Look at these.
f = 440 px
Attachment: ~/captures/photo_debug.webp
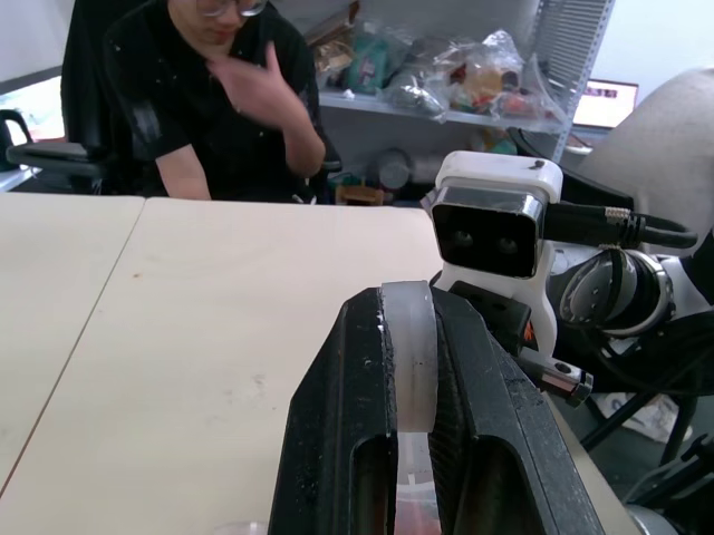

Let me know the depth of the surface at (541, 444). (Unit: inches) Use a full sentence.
The camera depth at the surface at (541, 444) is 2.4 inches.
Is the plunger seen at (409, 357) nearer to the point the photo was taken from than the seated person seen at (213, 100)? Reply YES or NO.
YES.
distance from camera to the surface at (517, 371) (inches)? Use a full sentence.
The z-distance from the camera to the surface at (517, 371) is 2.8 inches.
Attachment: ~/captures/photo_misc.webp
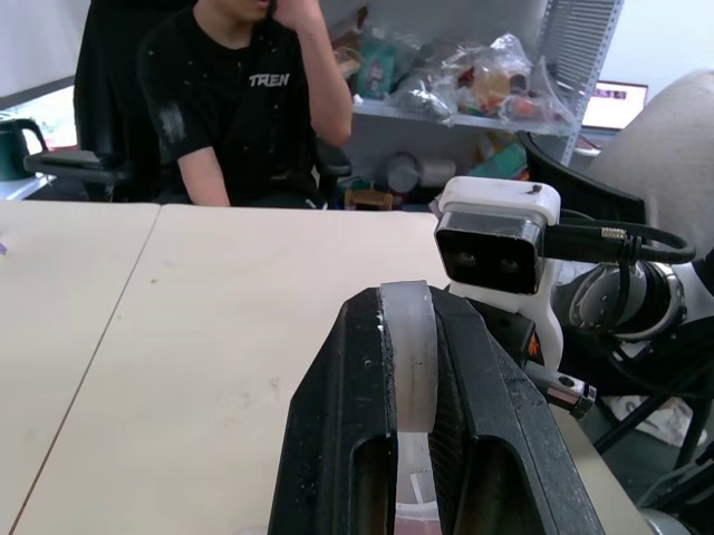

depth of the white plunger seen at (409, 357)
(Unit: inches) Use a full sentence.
The white plunger seen at (409, 357) has a depth from the camera of 3.1 inches.
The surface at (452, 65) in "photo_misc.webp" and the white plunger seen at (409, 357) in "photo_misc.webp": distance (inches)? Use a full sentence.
The surface at (452, 65) in "photo_misc.webp" and the white plunger seen at (409, 357) in "photo_misc.webp" sit about 59.6 inches from each other.
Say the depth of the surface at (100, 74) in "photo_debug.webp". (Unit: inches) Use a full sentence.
The surface at (100, 74) in "photo_debug.webp" lies at roughly 37.7 inches from the camera.
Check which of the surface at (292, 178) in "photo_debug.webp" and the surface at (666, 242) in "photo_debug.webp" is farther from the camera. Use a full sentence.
Of the surface at (292, 178) in "photo_debug.webp" and the surface at (666, 242) in "photo_debug.webp", the one with the larger depth is the surface at (292, 178) in "photo_debug.webp".
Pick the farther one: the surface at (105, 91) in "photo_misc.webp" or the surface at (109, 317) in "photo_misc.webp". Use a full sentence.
Seen from the camera, of the surface at (105, 91) in "photo_misc.webp" and the surface at (109, 317) in "photo_misc.webp" the further one is the surface at (105, 91) in "photo_misc.webp".
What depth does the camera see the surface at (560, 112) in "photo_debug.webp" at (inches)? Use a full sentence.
Judging by eye, the surface at (560, 112) in "photo_debug.webp" is 57.0 inches from the camera.
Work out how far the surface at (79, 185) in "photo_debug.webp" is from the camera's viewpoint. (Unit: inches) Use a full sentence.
The distance from the camera to the surface at (79, 185) in "photo_debug.webp" is 35.0 inches.
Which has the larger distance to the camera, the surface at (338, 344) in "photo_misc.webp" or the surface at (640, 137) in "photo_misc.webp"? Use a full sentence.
Comparing the surface at (640, 137) in "photo_misc.webp" and the surface at (338, 344) in "photo_misc.webp", the more distant object is the surface at (640, 137) in "photo_misc.webp".
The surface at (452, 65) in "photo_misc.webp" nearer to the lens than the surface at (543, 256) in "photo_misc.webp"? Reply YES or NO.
NO.
